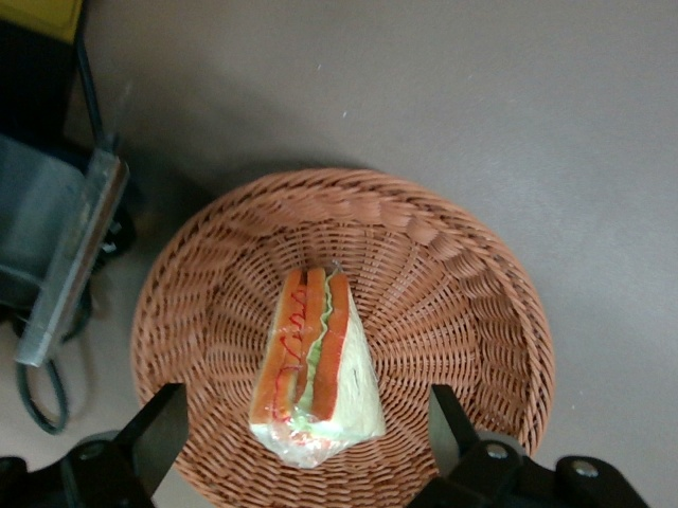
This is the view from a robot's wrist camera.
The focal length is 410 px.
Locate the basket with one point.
(456, 275)
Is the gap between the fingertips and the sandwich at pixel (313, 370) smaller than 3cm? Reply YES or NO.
NO.
